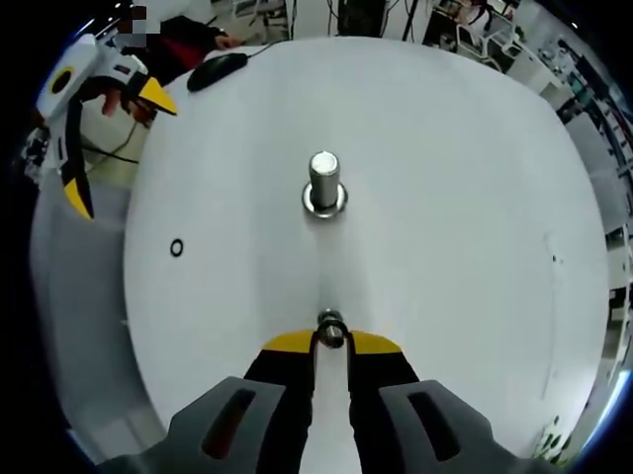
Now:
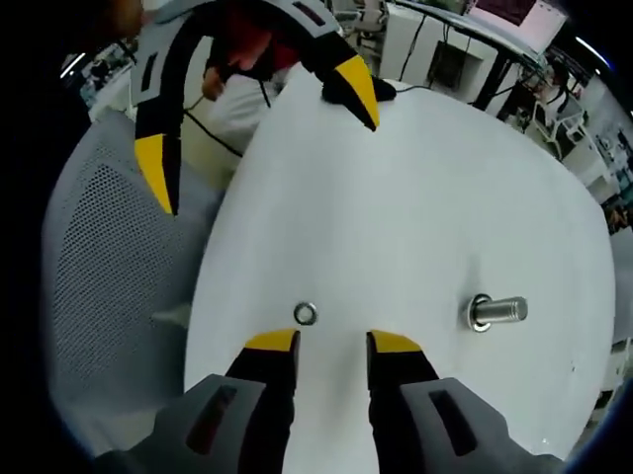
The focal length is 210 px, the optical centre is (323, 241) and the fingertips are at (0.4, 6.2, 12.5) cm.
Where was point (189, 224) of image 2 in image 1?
[106, 226]
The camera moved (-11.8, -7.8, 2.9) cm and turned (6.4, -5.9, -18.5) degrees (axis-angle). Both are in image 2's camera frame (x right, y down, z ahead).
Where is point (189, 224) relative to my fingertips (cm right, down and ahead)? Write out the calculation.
Same point in image 1: (106, 226)
Lens distortion: too large to triangulate
Depth ≈ 17.7 cm
Right of the camera ≈ -13.3 cm
Down from the camera ≈ -1.7 cm
Offset = (right, down, depth) - fingertips = (-13.3, -1.7, 17.7) - (0.4, 6.2, 12.5) = (-13.7, -7.9, 5.2) cm
Between the fingers? no
